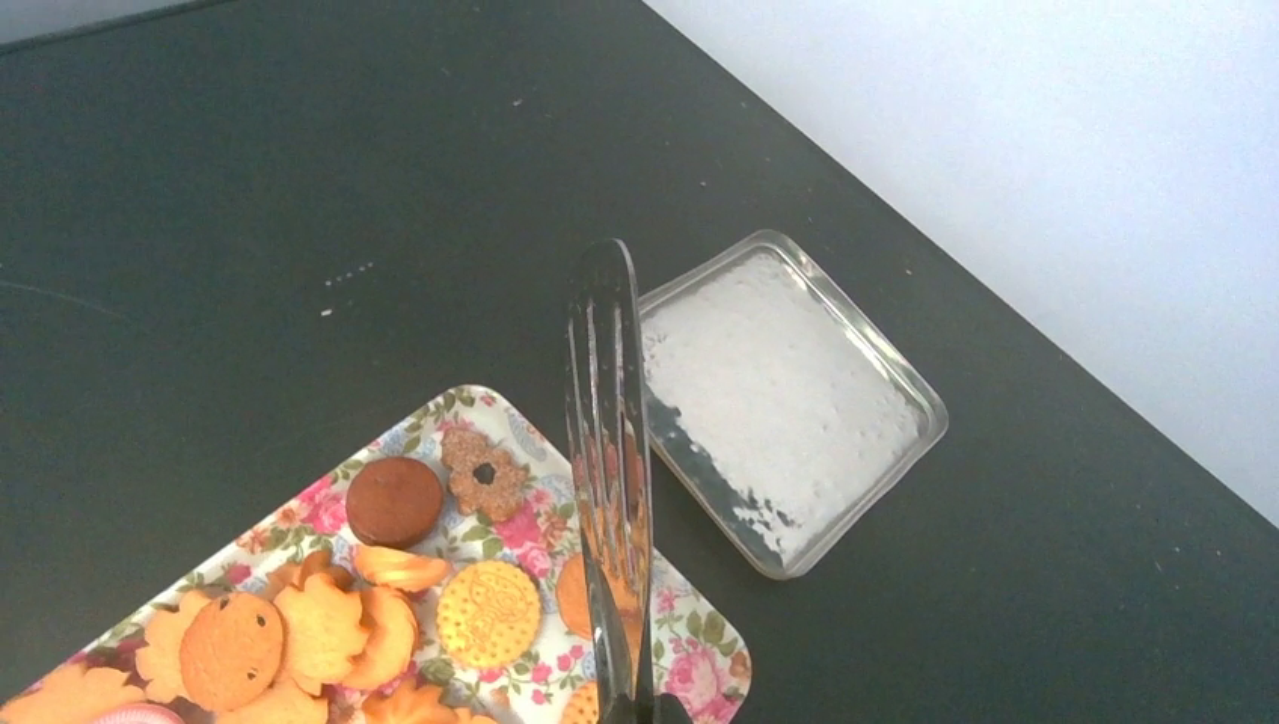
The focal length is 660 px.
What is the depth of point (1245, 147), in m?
0.383
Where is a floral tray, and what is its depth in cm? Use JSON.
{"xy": [521, 693], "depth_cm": 29.4}
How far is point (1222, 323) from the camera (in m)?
0.438
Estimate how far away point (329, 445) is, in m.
0.333
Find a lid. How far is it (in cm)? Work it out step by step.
Position in the image: (797, 415)
Opposite edges: (666, 284), (870, 507)
Size in the image = sqrt((870 - 666)^2 + (507 - 284)^2) = 302 px
True size: about 18.7 cm
Depth = focal length * true size / size in the image = 660 * 18.7 / 302 = 40.9 cm
